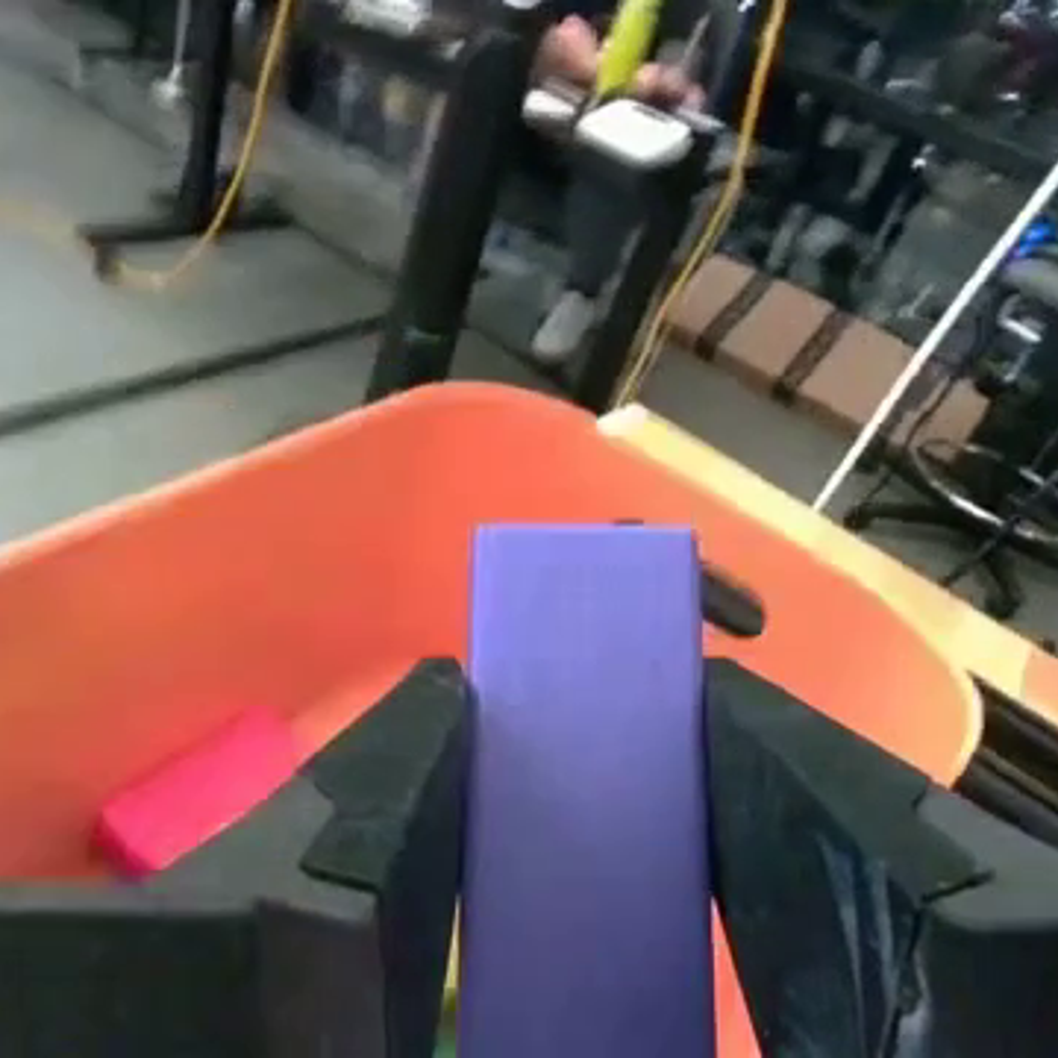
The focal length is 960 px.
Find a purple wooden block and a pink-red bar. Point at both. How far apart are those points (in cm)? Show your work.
Purple wooden block: pixel (586, 733), depth ~ 9.4 cm
Pink-red bar: pixel (198, 794), depth ~ 26.1 cm
Offset across the image ~ 9.9 cm
Depth offset = 26.1 - 9.4 = 16.7 cm
Total distance = sqrt(offset across the image**2 + depth offset**2) = sqrt(9.9**2 + 16.7**2) = 19.4 cm
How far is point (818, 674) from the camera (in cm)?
29.4
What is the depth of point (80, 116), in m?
3.31
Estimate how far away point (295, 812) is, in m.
0.07
